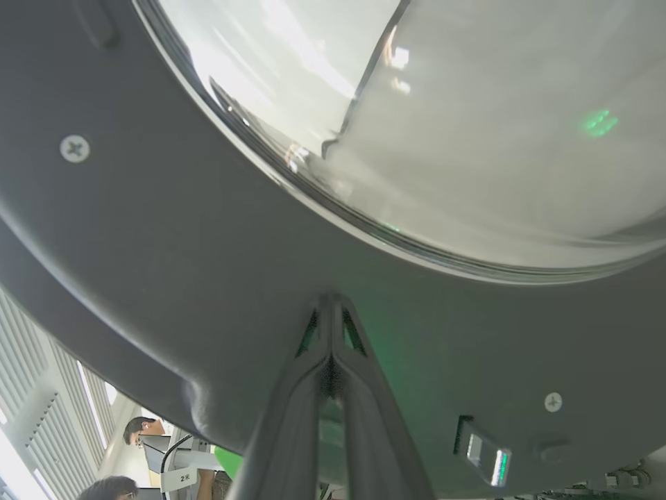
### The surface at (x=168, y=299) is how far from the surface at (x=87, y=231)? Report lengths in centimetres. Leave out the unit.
3.3

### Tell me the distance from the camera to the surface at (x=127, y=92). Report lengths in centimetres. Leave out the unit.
11.1

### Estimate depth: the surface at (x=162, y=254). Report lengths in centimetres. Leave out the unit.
11.0

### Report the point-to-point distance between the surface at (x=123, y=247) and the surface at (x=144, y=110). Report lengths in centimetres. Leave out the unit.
4.5

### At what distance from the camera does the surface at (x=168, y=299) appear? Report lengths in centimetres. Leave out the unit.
11.0

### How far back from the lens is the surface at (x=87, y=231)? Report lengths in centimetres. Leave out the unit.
10.5

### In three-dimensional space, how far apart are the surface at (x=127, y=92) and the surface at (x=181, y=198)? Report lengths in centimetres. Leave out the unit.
3.8

